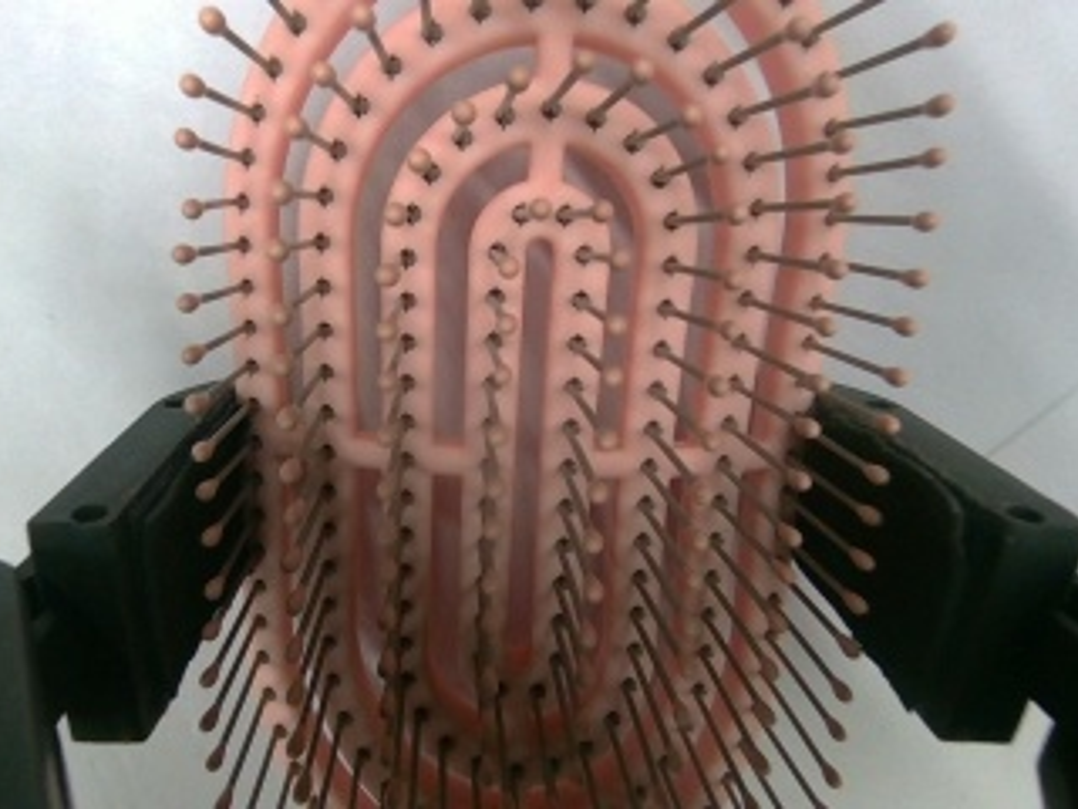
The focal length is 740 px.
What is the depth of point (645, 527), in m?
0.081
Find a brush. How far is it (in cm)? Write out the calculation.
Position in the image: (520, 264)
Opposite edges: (186, 402), (864, 402)
Apparent span = 864 - 186 = 678 px
True span ≈ 7.1 cm
Distance from the camera = focal length × true span / apparent span = 740 × 7.1 / 678 = 7.7 cm
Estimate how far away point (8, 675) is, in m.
0.048
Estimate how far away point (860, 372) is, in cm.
10.2
